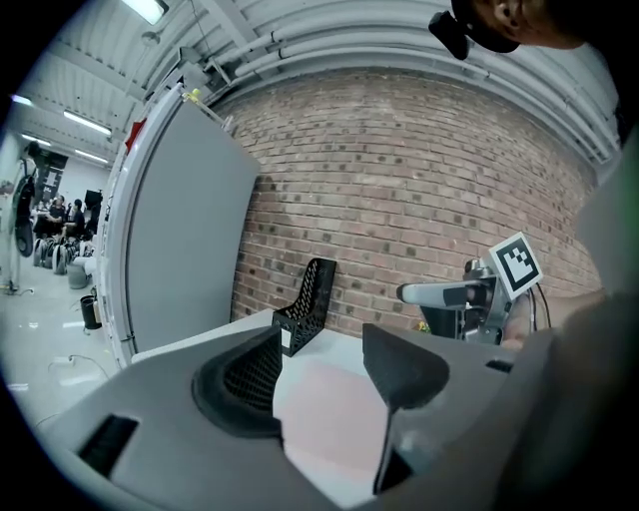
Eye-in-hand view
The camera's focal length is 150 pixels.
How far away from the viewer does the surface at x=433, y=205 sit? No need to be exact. 544 mm
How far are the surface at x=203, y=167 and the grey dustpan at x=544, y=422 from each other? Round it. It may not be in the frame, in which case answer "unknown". unknown
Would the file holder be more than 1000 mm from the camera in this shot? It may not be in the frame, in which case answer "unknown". nope
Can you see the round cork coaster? nope
